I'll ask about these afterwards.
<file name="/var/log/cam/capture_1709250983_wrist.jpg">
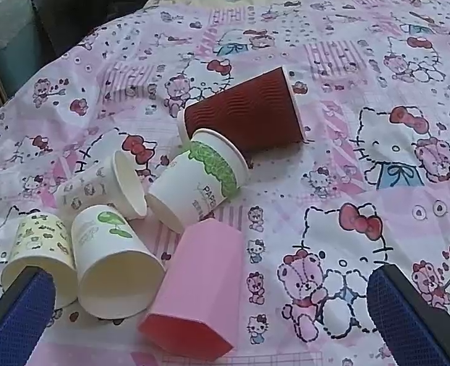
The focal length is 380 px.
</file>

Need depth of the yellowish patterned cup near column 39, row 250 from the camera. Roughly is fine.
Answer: About 284 mm.
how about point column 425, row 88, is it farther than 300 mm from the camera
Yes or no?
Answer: Yes.
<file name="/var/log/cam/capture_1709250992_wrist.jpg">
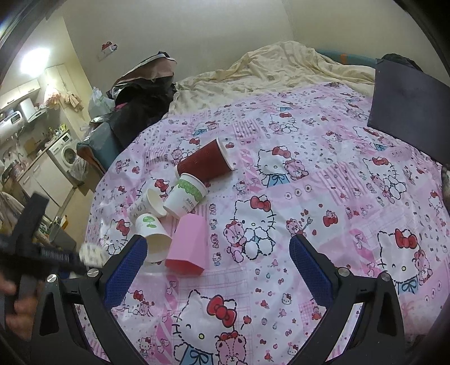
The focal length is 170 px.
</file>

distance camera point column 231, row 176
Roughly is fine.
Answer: About 418 mm.
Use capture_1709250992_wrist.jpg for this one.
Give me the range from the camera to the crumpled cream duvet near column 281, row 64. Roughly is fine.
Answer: About 1059 mm.
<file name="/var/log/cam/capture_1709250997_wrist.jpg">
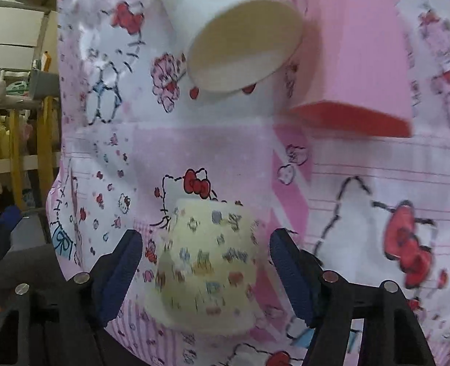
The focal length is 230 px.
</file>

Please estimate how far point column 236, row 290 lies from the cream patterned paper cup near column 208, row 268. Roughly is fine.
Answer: About 19 mm.
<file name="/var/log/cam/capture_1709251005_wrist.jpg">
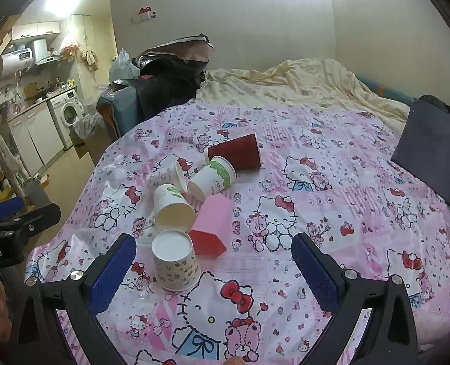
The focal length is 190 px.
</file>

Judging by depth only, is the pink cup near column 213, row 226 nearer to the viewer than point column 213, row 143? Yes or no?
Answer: Yes.
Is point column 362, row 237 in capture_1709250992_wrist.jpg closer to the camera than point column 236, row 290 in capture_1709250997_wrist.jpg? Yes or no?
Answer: No.
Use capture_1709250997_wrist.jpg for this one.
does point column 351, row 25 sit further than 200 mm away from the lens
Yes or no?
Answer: No.
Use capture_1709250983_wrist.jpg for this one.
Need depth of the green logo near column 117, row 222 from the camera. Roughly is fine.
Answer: About 307 mm.
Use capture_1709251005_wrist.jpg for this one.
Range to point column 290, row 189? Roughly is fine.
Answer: About 407 mm.
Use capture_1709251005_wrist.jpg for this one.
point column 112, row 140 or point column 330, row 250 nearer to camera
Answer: Point column 330, row 250.
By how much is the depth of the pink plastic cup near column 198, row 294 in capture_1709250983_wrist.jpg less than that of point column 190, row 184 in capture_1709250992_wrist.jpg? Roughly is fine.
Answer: 102 mm.
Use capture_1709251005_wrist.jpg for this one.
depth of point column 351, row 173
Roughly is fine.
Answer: About 417 mm.
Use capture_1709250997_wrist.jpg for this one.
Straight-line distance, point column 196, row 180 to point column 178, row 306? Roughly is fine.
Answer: About 99 mm.
